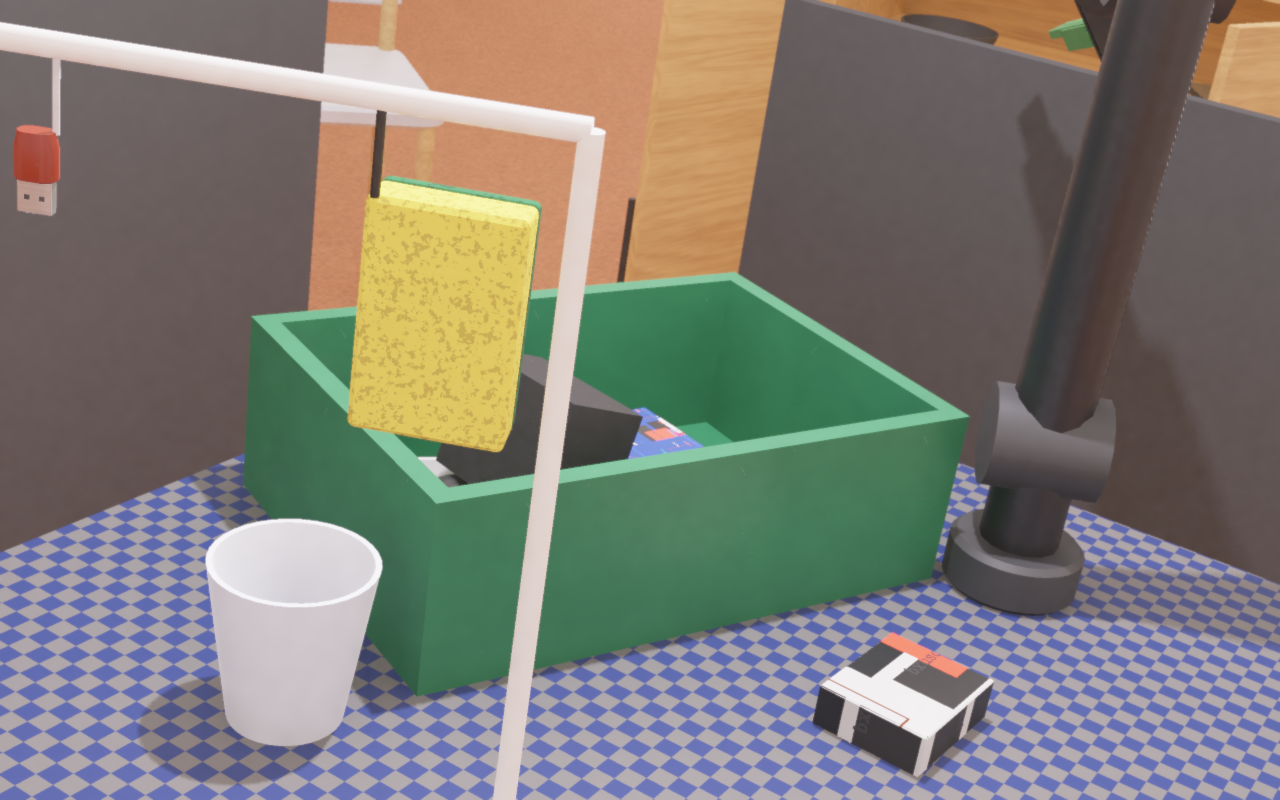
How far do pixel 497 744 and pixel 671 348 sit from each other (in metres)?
0.431

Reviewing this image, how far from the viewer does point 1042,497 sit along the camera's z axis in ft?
3.589

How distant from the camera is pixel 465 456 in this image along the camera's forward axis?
1.061 meters

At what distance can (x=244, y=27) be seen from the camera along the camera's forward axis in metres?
1.478

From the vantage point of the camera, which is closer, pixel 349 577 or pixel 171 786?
pixel 171 786

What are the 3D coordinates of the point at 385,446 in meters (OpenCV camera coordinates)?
(-0.140, 0.026, 0.938)

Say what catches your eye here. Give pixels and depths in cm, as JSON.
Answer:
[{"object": "box", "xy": [903, 703], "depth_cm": 94.8}, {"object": "cup", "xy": [285, 643], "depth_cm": 84.2}]

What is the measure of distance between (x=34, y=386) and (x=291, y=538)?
0.603 metres

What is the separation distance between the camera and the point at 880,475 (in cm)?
106.9

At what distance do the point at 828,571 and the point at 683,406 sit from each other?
0.828ft

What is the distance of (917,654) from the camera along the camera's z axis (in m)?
0.998

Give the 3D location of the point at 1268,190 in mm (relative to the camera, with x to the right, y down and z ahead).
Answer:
(528, -176, 1437)

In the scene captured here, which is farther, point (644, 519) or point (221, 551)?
point (644, 519)

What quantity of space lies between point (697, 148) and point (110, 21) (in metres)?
1.004

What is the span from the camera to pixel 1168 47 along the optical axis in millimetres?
959

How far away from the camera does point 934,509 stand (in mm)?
1112

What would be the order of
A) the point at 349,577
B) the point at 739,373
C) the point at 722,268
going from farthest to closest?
1. the point at 722,268
2. the point at 739,373
3. the point at 349,577

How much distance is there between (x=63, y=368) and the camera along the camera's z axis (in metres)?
1.434
